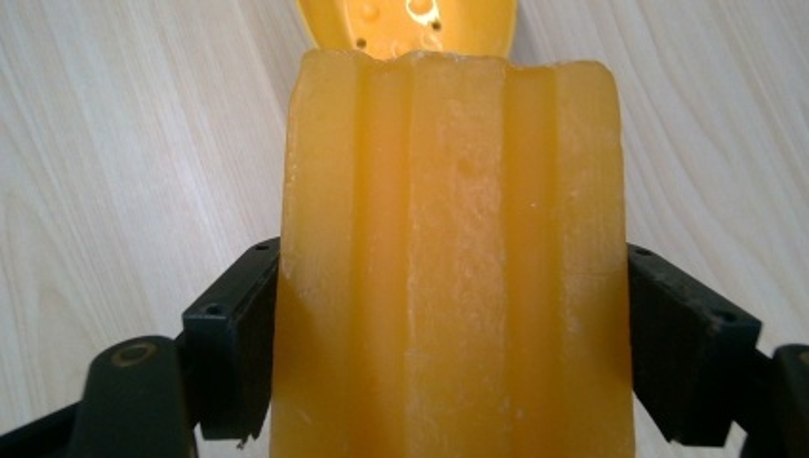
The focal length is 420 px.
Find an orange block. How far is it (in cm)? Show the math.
Location: (455, 258)
Opposite edges: (281, 253), (626, 253)
Size in pixels = 626 - 281 = 345 px
Actual size ≈ 6.4 cm
Depth = focal length × actual size / size in pixels = 420 × 6.4 / 345 = 7.8 cm
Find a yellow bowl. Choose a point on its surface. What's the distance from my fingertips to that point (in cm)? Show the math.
Where the fingertips would meet: at (436, 252), depth ≈ 11.2 cm
Yellow bowl: at (411, 21), depth ≈ 18.8 cm
Ahead = object depth - fingertip depth = 18.8 - 11.2 = 7.6 cm
Right of the fingertips ≈ -0.5 cm
Down from the fingertips ≈ -10.0 cm
Total distance = √(ahead² + right² + down²) = √(7.6² + (-0.5)² + (-10.0)²) = 12.6 cm
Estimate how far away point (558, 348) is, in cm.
7.4
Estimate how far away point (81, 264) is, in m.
0.177
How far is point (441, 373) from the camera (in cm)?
7.3
